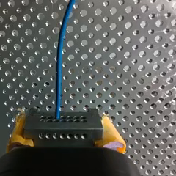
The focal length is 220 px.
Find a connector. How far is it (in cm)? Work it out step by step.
Position in the image: (64, 125)
Opposite edges: (24, 126), (102, 128)
Size in the image = √((102 - 24)² + (128 - 126)²) = 78 px
Real size ≈ 4.0 cm
Depth = focal length · real size / size in the image = 220 · 4.0 / 78 = 11.3 cm
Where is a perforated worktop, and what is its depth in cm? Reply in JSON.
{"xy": [141, 73], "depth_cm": 32.1}
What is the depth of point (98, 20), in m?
0.304
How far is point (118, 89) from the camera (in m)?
0.335
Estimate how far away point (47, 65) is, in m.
0.333
